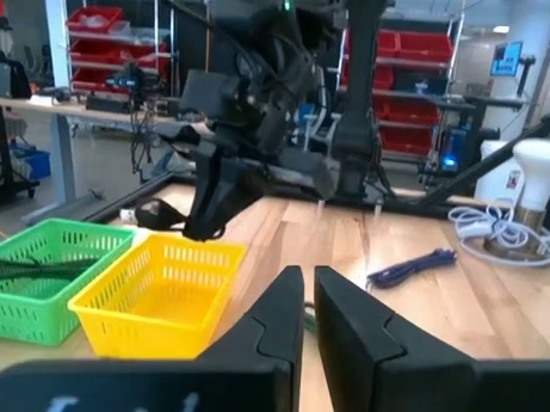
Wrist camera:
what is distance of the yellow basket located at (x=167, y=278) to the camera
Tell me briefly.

Approximately 0.442 meters.

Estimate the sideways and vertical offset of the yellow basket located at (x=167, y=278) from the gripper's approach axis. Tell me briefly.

It's 0.135 meters left and 0.160 meters down.

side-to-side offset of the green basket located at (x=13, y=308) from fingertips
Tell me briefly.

Something like 0.229 meters left.

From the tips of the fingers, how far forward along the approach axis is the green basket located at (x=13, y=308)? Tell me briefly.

Approx. 0.177 meters.

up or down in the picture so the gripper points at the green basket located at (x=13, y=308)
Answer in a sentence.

It has to go down to point at the green basket located at (x=13, y=308).

